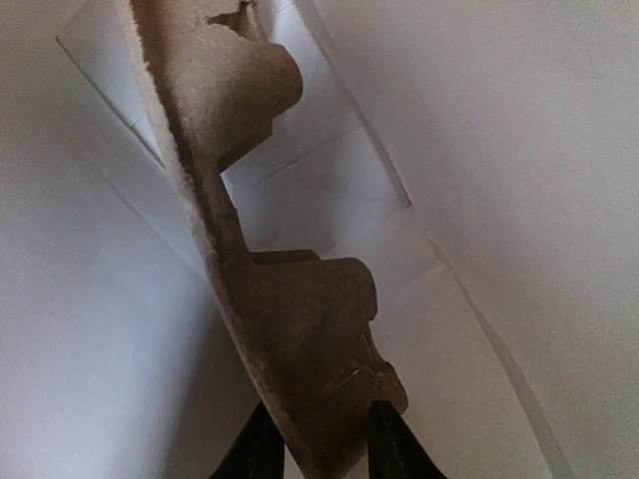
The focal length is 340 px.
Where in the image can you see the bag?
(519, 180)

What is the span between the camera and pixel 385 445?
6.7 cm

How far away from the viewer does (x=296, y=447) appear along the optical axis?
0.253 feet

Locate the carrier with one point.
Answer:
(290, 319)
